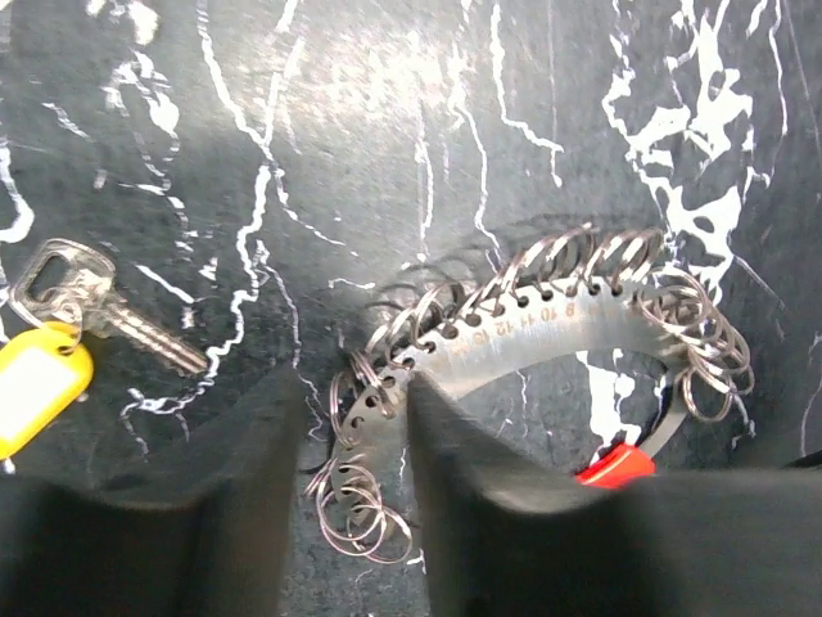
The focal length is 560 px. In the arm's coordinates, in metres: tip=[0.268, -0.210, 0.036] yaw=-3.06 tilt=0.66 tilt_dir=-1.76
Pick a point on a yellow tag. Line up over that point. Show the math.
Yellow tag: pixel (31, 379)
Going straight down, the gripper lands at: (338, 356)
Gap right in the image: about -0.084 m
Gap up in the image: about 0.001 m
Image right, in the arm's axes = (cos(yaw), sin(yaw)) = (cos(-3.06), sin(-3.06)) = (-0.997, -0.082)
Image up, in the arm's axes = (-sin(yaw), cos(yaw)) = (0.082, -0.997)
Move = gap right * image right + gap up * image up = -0.084 * (-0.997, -0.082) + 0.001 * (0.082, -0.997) = (0.084, 0.006) m
Goal = tip + move = (0.268, -0.210) + (0.084, 0.006) = (0.352, -0.204) m
Length of the move = sqrt(0.084^2 + 0.006^2) = 0.084 m
Lined up before the move (within 0.02 m)? 0.084 >= 0.02, so no
